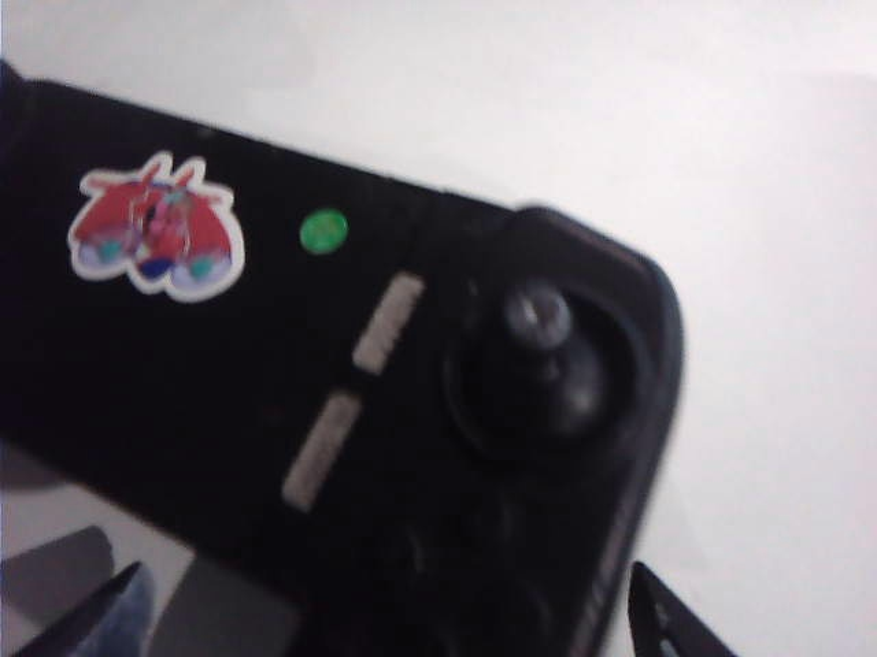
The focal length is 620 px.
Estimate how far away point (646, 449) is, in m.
0.09
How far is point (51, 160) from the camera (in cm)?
14.6
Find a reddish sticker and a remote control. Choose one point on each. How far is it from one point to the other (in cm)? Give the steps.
Reddish sticker: pixel (159, 226), depth ≈ 13.3 cm
Remote control: pixel (388, 393), depth ≈ 10.3 cm
Offset in the image plane ≈ 6.1 cm
Depth offset = 13.3 - 10.3 = 3.0 cm
Distance = sqrt(offset in the image plane^2 + depth offset^2) = sqrt(6.1^2 + 3.0^2) = 6.8 cm
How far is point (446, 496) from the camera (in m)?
0.09
